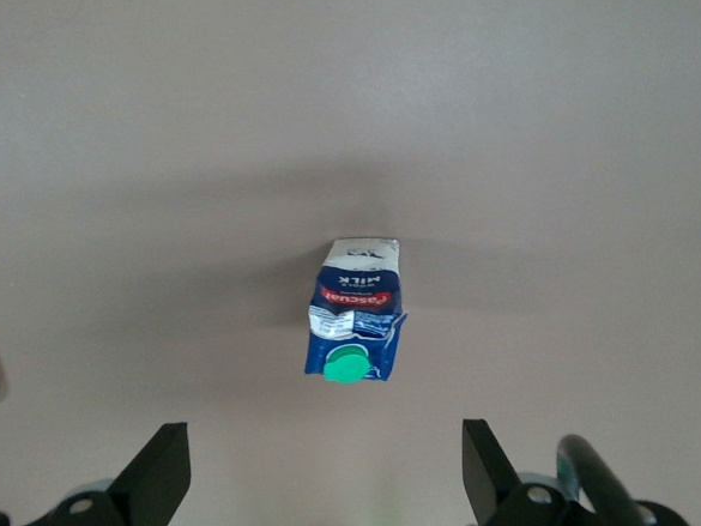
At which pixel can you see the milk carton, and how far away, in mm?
356,312, 345 mm
